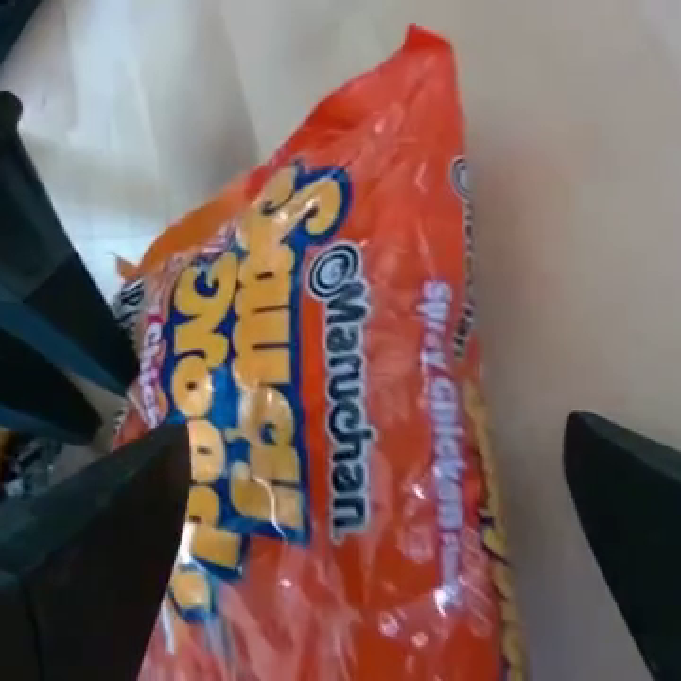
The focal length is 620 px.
Aligning the claw with the packet at (326, 417) in the gripper's own frame takes 1.1cm to the left and 0.8cm up.
The packet at (326, 417) sits 10.2cm from the camera.
